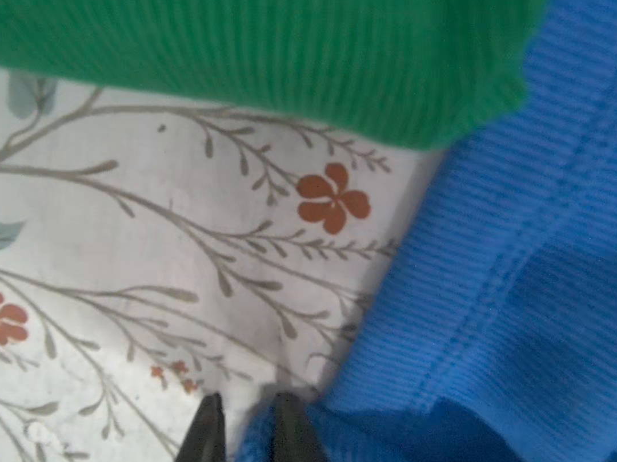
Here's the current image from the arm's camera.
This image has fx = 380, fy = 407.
(1) By how much, and which way, is the floral table cover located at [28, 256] off to the side of the gripper (metres)? A rough figure will do.
Solution: 0.05 left
(2) By how much, and which way, is the blue cloth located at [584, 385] off to the side of the gripper (metres)? A rough figure will do.
Solution: 0.07 right
(3) From this vantage point, how far off is the floral table cover (metres)? A rough figure will do.
Solution: 0.09
(4) Find the gripper-frame vertical offset from the pointing axis to the floral table cover. [metres] A rough figure will do.
Solution: 0.03 up
(5) how about the blue cloth, up or down from the tool axis in the gripper cam?
Solution: up
